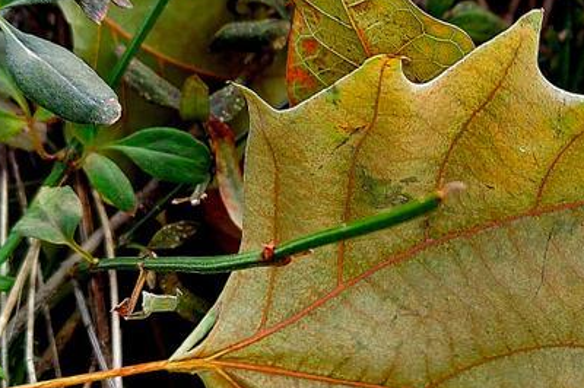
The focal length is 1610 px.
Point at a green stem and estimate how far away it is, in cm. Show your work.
Pixel: (282, 247)
Edges: (98, 270), (446, 197)
Span in pixels = sqrt((446 - 98)^2 + (270 - 197)^2) = 356 px
Physical span: about 6.2 cm
Depth = focal length * physical span / span in pixels = 1610 * 6.2 / 356 = 28.0 cm
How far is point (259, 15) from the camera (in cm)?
36.4
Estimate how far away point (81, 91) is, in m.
0.295
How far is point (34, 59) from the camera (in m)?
0.297
